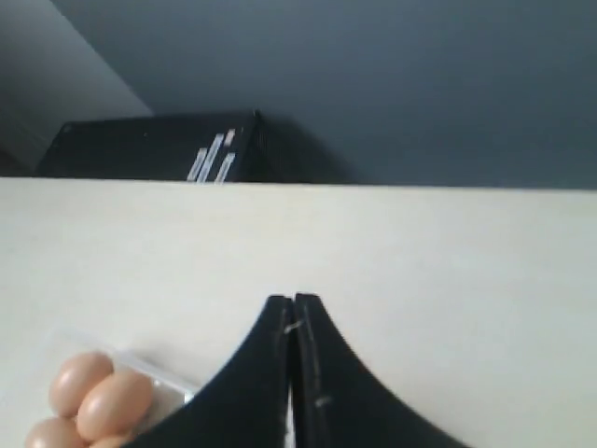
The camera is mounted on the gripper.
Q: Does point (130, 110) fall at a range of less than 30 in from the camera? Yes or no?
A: No
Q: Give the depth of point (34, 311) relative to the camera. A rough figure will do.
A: 19 in
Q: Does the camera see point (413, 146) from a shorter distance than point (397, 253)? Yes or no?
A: No
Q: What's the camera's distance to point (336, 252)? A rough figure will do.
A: 14 in
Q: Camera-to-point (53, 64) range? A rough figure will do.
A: 40 in
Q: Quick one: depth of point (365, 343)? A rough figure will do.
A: 12 in
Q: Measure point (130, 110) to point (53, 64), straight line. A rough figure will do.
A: 7 in
